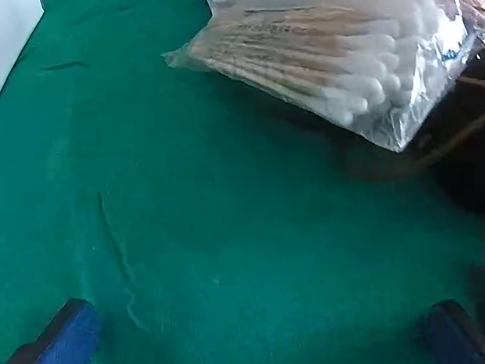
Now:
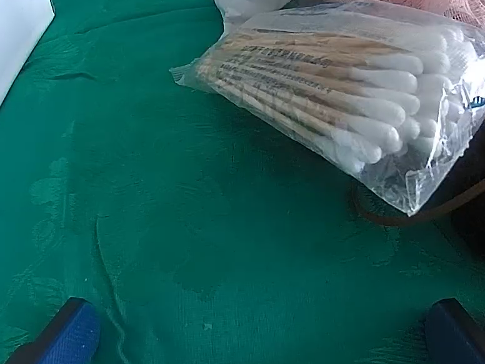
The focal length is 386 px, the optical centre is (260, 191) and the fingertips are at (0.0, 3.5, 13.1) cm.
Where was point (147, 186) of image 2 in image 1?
[147, 159]
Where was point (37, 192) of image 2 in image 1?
[40, 171]
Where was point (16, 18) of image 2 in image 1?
[8, 13]
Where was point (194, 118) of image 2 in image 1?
[189, 96]
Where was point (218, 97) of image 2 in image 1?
[211, 74]
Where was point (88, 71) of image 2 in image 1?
[83, 60]
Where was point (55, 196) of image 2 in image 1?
[58, 173]
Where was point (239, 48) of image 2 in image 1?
[229, 28]
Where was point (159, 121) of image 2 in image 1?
[155, 100]
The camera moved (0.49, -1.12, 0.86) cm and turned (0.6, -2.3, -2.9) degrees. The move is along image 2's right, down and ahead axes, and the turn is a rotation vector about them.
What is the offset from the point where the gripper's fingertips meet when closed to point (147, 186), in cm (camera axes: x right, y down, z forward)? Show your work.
In image 1: (147, 159)
Lens distortion: small
Corrected for the turn = (147, 159) rotated by (-0.6, 2.3, 2.9) degrees = (165, 158)
Disparity in y = 158 − 186 = -28 px
Pixels from centre = 158 − 191 = -33 px
Depth = (focal length × move down − pixels from centre × move ahead) ÷ disparity = (386 × (-1.12) − (-33) × 0.86) ÷ (-28) = (-432.32 − (-28.38)) ÷ (-28) = -403.94 ÷ (-28) = 14.4 cm
Right of the camera ≈ -4.4 cm
Down from the camera ≈ -0.2 cm
From the fingertips = (right, down, depth) − fingertips = (-4.4, -0.2, 14.4) − (0.0, 3.5, 13.1) = (-4.4, -3.7, 1.3) cm
Would the fingertips close on that exact spot? no
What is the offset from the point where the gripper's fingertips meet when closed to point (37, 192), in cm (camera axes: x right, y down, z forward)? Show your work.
In image 1: (40, 171)
Lens distortion: too large to triangulate
Estimated depth ≈ 13.8 cm
Right of the camera ≈ -9.1 cm
Down from the camera ≈ 0.0 cm
From the fingertips = (right, down, depth) − fingertips = (-9.1, 0.0, 13.8) − (0.0, 3.5, 13.1) = (-9.1, -3.5, 0.7) cm
Would the fingertips close on that exact spot? no
